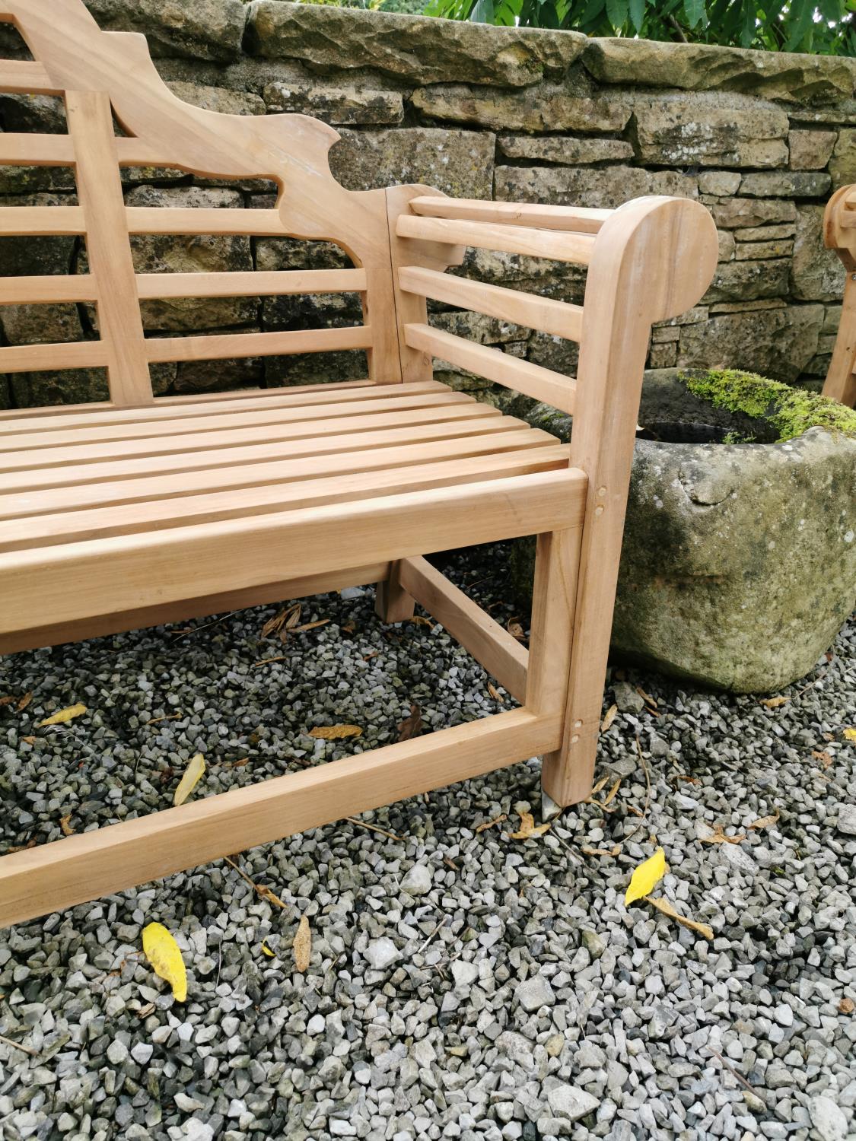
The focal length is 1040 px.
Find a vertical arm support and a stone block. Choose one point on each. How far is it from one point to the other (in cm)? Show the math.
Vertical arm support: pixel (604, 430), depth ≈ 106.5 cm
Stone block: pixel (520, 109), depth ≈ 163.8 cm
Difference in the image plane ≈ 58.8 cm
Depth difference = 163.8 - 106.5 = 57.3 cm
Straight-line distance = sqrt(difference in the image plane^2 + depth difference^2) = sqrt(58.8^2 + 57.3^2) = 82.1 cm
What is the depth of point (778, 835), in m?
1.253
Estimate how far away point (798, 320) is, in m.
2.059
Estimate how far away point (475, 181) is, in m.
1.641
